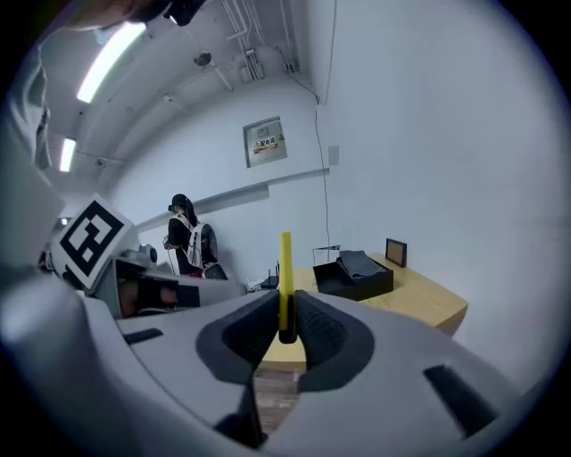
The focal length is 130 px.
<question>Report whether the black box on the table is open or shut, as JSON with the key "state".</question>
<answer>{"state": "open"}</answer>
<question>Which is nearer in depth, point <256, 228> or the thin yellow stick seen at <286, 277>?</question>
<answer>the thin yellow stick seen at <286, 277></answer>
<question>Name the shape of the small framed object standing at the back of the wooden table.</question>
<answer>Roughly square</answer>
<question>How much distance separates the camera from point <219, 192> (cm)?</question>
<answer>approximately 145.8 cm</answer>
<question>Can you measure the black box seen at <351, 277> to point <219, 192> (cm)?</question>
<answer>approximately 155.0 cm</answer>
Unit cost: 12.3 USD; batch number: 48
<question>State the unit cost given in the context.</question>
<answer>The unit cost is 12.3 USD.</answer>
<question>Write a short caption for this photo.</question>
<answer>Gripper holding a yellow stick indoors</answer>
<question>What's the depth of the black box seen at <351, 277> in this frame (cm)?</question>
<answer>approximately 40.5 cm</answer>
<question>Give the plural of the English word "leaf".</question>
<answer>Leaves</answer>
